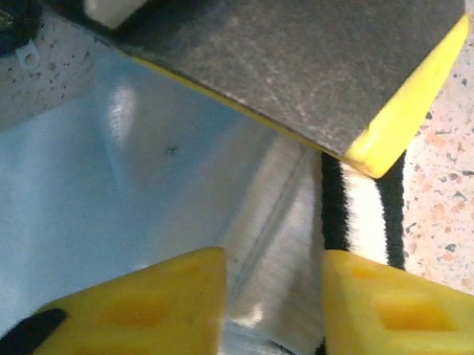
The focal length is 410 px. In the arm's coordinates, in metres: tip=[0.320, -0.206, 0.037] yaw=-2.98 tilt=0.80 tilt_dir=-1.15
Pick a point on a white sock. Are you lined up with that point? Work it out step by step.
White sock: at (364, 216)
Spot straight below the gripper: (294, 267)
Error right in the picture ≈ 0.021 m
Error up in the picture ≈ 0.014 m
Picture right, in the arm's axes = (cos(yaw), sin(yaw)) = (cos(-2.98), sin(-2.98)) = (-0.987, -0.161)
Picture up, in the arm's axes = (-sin(yaw), cos(yaw)) = (0.161, -0.987)
Move = error right * picture right + error up * picture up = 0.021 * (-0.987, -0.161) + 0.014 * (0.161, -0.987) = (-0.018, -0.017) m
Goal = tip + move = (0.320, -0.206) + (-0.018, -0.017) = (0.302, -0.223) m
Length of the move = sqrt((-0.018)^2 + (-0.017)^2) = 0.025 m
Lined up (within 0.02 m)? 0.025 >= 0.02, so no
